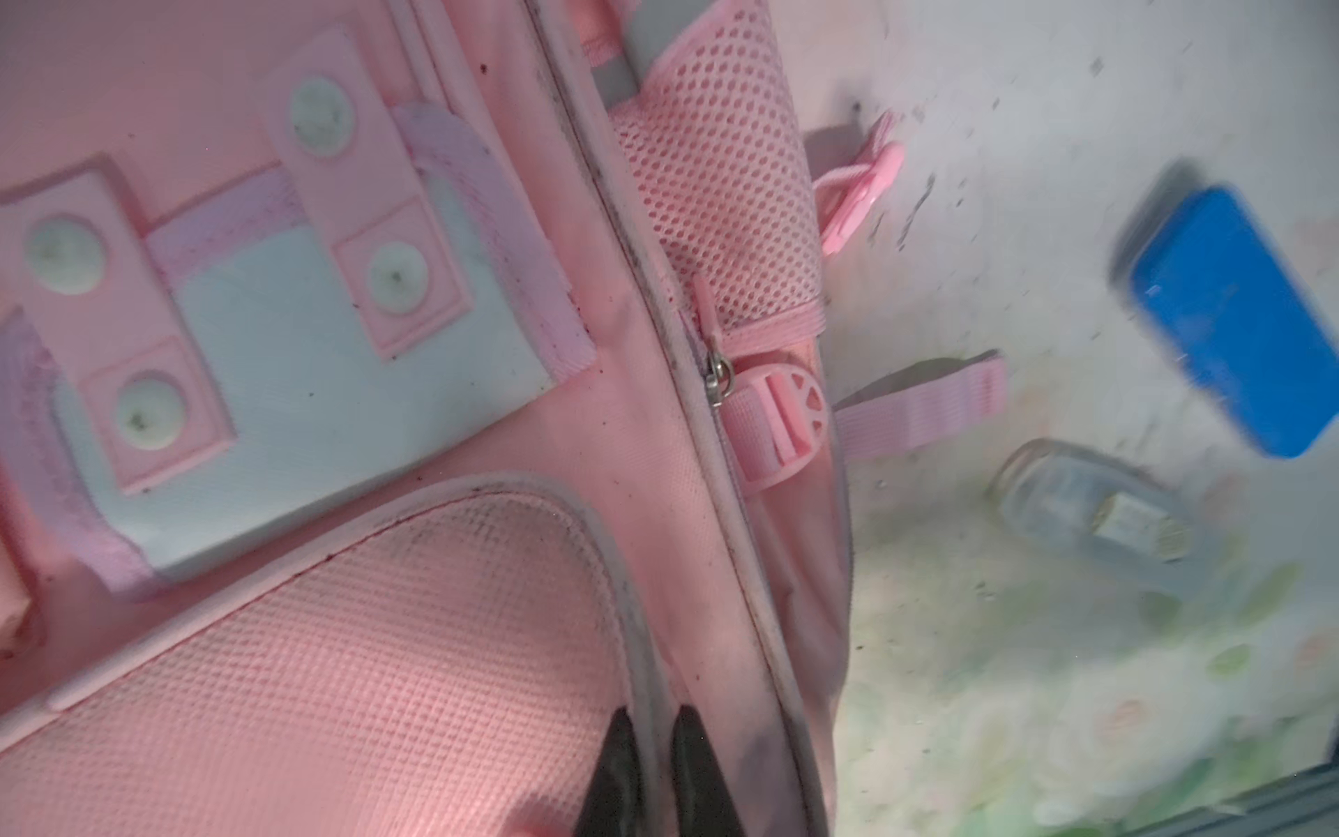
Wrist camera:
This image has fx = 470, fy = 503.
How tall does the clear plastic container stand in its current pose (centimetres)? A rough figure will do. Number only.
2
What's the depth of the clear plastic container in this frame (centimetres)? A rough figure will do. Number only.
23
